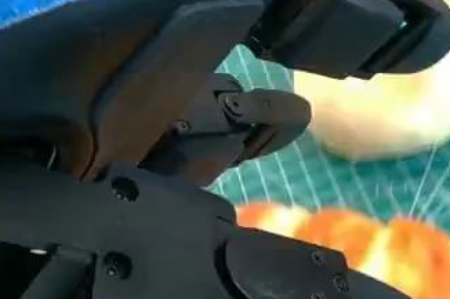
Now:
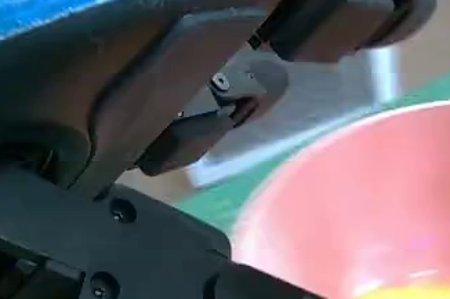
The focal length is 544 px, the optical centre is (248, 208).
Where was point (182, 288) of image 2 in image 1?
on the gripper
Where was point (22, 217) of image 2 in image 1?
on the gripper
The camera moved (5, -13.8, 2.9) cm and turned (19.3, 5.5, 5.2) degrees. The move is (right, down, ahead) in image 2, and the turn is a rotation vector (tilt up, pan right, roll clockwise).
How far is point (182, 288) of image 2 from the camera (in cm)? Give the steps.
In image 1: it moves with the camera, so can't triangulate
Depth ≈ 7.8 cm
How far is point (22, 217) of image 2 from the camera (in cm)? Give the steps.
In image 1: it moves with the camera, so can't triangulate
Depth ≈ 6.6 cm
